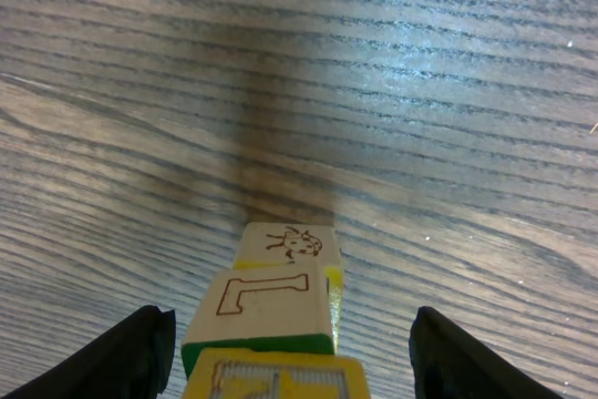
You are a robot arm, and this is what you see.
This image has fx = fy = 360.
Input: wrist view, how much up or down to line the jaws with the pale wooden cube located at x=261, y=314?
Output: Up: 2 cm
